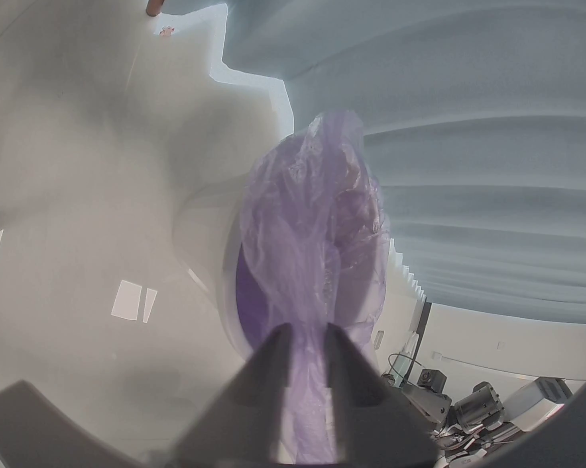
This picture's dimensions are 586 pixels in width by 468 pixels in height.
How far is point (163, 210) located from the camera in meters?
0.293

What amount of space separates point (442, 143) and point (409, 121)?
11.5 centimetres

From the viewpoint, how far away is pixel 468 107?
0.627 ft

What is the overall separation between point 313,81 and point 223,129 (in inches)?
7.82

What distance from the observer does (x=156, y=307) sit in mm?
293

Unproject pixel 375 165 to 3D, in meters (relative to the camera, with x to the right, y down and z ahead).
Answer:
(0.186, -0.154, 0.432)

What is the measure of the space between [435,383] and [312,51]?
55.9 centimetres

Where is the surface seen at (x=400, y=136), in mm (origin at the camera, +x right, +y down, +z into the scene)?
(219, -199, 365)

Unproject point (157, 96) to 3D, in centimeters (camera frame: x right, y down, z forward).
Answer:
(-21.8, -21.3, 25.2)

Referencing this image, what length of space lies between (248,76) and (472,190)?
56.9 centimetres

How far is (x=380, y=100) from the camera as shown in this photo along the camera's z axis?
0.903 ft

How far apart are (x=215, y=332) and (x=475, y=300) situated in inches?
75.49

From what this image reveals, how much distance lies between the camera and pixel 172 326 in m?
0.313

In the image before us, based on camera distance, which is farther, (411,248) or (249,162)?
(411,248)

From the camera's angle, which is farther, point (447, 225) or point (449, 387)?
point (449, 387)

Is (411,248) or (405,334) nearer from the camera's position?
(411,248)

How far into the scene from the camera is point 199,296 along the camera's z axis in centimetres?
35.0

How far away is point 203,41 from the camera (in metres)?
0.274

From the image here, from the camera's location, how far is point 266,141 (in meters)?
0.416

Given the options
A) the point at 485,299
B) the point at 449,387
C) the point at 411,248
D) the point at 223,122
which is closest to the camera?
the point at 223,122

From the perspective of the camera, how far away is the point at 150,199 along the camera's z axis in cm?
27.8

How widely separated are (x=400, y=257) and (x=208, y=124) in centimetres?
111.0

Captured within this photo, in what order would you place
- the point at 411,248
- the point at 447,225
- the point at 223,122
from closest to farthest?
the point at 223,122
the point at 447,225
the point at 411,248
